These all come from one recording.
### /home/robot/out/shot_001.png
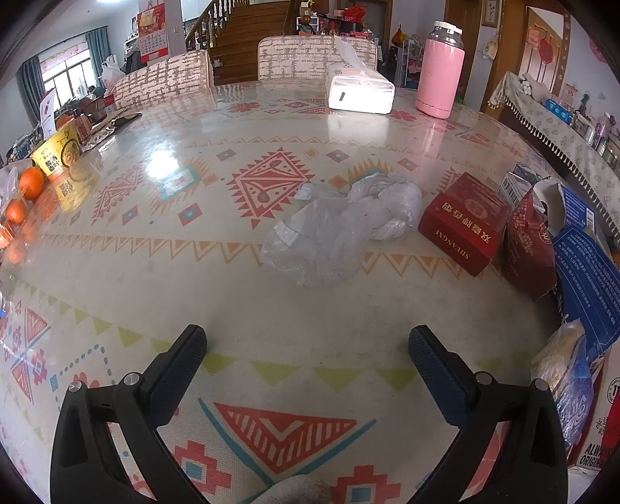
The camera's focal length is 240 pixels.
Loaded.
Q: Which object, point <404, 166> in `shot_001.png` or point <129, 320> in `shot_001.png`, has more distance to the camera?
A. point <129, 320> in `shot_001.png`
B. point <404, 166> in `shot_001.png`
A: B
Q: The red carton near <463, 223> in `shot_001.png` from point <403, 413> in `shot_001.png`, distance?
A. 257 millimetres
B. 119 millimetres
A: B
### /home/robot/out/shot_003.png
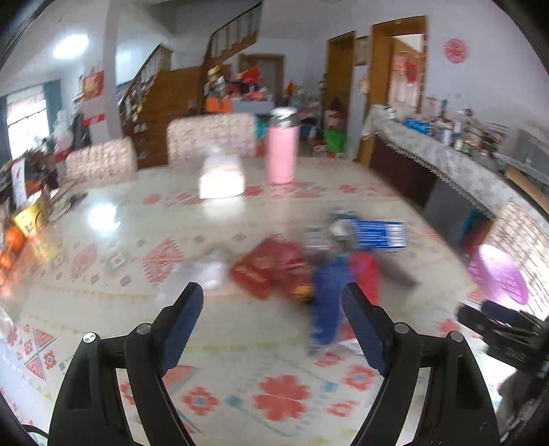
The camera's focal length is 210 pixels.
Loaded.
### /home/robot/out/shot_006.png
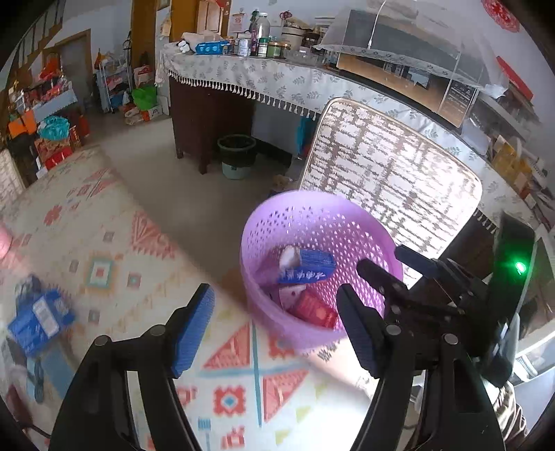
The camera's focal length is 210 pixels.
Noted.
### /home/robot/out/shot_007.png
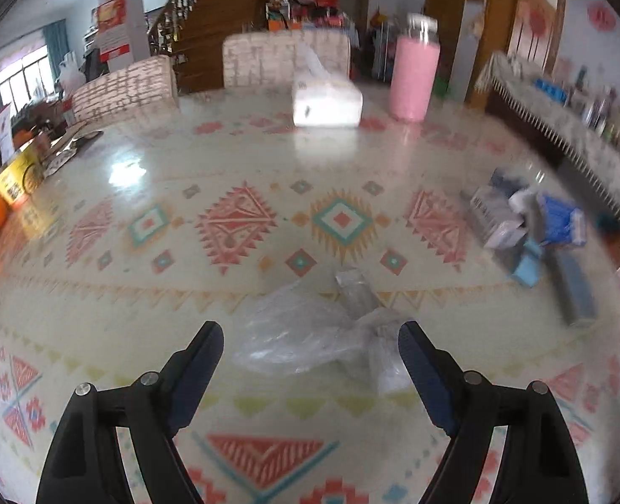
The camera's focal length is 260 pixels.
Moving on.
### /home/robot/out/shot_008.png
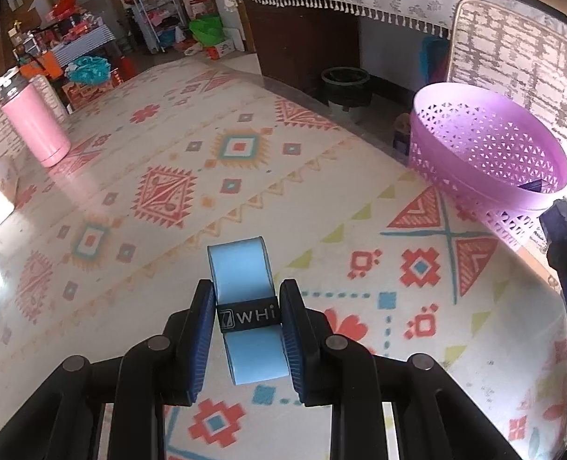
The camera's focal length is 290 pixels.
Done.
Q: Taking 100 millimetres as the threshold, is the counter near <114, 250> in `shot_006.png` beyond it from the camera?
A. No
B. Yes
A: B
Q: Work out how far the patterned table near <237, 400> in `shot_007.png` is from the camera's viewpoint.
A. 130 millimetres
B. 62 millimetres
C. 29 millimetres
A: A
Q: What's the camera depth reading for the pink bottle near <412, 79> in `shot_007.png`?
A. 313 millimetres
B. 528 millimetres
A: A
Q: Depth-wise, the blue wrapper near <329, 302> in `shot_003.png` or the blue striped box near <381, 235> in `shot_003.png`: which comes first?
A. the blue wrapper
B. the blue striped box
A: A
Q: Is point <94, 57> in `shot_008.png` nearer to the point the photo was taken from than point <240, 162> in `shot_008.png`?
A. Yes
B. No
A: B
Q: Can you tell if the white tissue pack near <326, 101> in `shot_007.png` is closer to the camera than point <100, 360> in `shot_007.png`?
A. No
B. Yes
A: A
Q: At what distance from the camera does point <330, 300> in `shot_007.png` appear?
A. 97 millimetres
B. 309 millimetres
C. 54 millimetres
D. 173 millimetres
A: D
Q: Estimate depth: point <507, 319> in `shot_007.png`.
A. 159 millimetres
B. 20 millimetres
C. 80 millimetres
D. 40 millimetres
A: A
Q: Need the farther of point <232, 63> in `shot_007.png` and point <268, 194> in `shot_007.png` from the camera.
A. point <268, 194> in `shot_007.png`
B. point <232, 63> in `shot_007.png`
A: B
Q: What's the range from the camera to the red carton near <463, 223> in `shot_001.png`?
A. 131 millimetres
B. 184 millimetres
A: A
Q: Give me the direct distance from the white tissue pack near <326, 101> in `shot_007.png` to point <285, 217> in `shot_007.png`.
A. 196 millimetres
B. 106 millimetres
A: A
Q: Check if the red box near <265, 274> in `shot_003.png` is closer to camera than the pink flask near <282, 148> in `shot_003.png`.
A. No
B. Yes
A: B
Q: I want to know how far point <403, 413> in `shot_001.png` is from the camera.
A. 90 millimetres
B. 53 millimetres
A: A
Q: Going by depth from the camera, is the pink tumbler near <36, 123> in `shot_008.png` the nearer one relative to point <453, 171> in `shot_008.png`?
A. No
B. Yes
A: A
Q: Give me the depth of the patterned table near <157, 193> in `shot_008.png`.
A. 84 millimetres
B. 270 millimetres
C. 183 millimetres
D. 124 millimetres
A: B
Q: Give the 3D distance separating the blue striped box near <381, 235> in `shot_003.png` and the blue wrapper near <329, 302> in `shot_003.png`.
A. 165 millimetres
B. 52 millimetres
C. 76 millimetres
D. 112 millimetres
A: A
